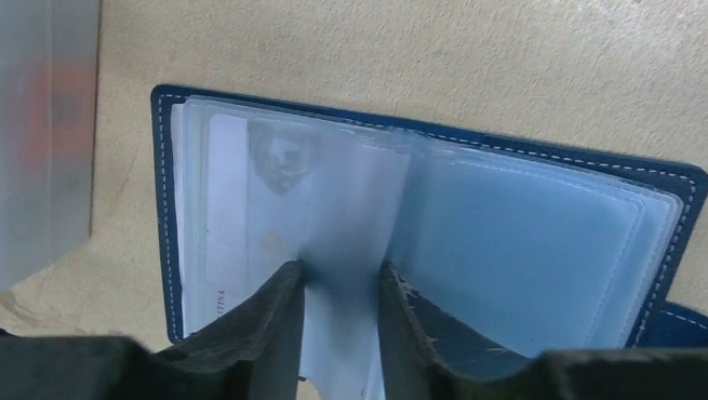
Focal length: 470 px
Q1. How far would I have to move to get from the point at (302, 197) to the point at (414, 7) in a straight line in centimetres? Round it. Answer in JSON.
A1. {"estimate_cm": 6}

Q2. Which of the two, the point at (30, 29) or the point at (185, 71), is further from the camera? Answer in JSON.
A2. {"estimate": "point at (185, 71)"}

Q3. Seen from the camera, which is farther off, the point at (414, 7) or the point at (133, 367)? Answer in JSON.
A3. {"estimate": "point at (414, 7)"}

Q4. Camera-to-point at (302, 197) range in centimetres? Round it. Answer in JSON.
A4. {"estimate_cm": 14}

Q5. What depth does the camera see the point at (297, 315) at in centimetres? Round it. Answer in JSON.
A5. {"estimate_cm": 11}

Q6. How far from the camera would you say the point at (293, 154) is in centimetres? Round it. Answer in JSON.
A6. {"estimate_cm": 14}

Q7. What is the true 3D distance from the point at (297, 315) to the point at (185, 71) in centimetres? Round it. Answer in JSON.
A7. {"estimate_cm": 9}

